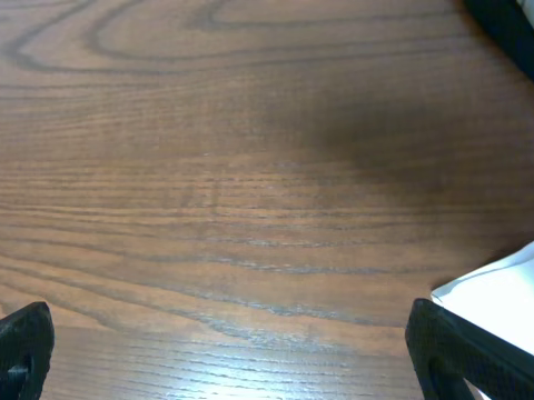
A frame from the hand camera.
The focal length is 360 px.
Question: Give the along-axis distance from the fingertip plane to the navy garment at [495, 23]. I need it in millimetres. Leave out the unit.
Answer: 176

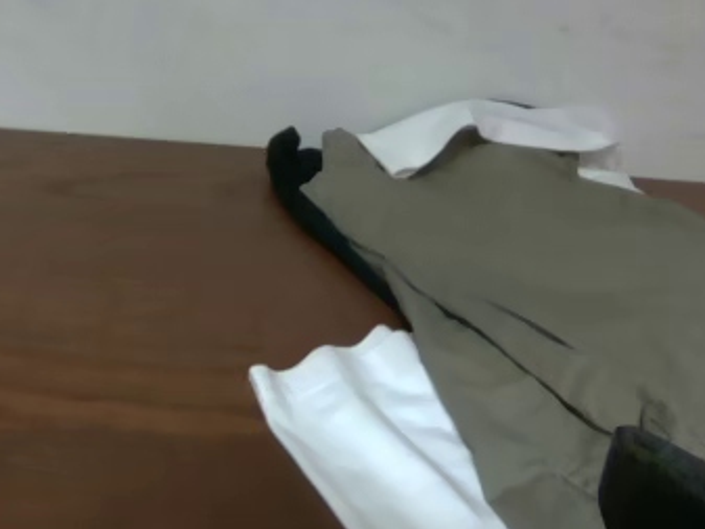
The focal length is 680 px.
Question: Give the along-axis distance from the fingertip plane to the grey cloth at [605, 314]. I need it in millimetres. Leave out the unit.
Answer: 275

